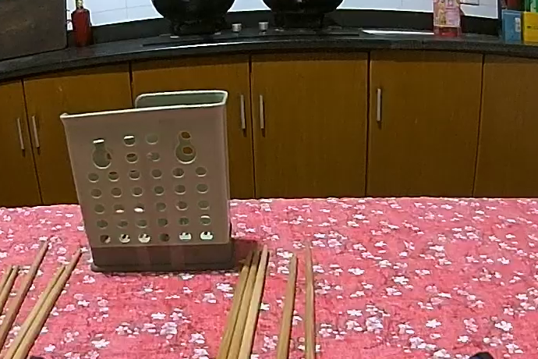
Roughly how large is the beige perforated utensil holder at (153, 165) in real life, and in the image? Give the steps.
Actual size ≈ 15.5 cm
Opposite edges: (143, 94), (150, 270)
Apparent size = √((150 − 143)² + (270 − 94)²) = 176 px
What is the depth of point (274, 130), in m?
1.508
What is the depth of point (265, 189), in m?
1.593
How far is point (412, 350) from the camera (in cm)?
30.1
